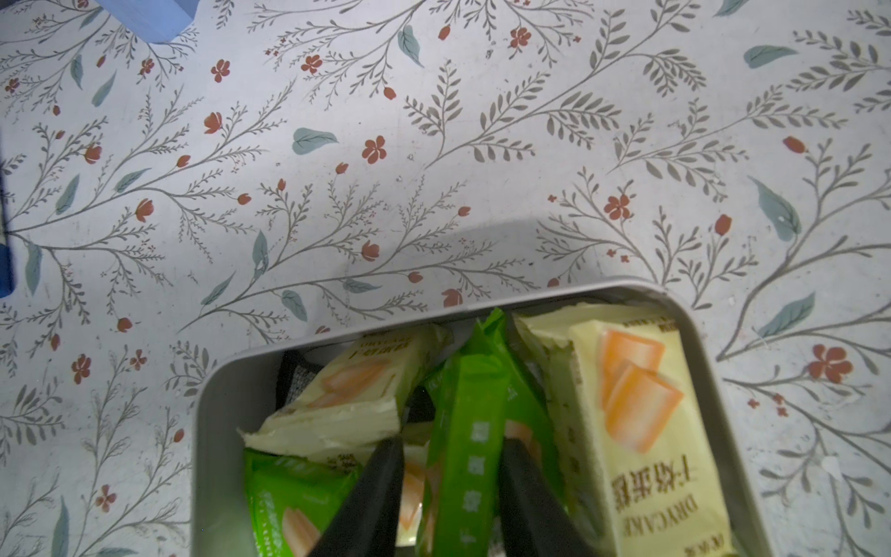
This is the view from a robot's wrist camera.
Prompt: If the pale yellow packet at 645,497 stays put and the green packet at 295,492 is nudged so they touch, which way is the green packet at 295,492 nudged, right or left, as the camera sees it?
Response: right

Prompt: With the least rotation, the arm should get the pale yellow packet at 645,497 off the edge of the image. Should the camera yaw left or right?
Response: left

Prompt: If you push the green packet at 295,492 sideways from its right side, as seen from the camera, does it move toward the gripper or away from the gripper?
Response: away from the gripper

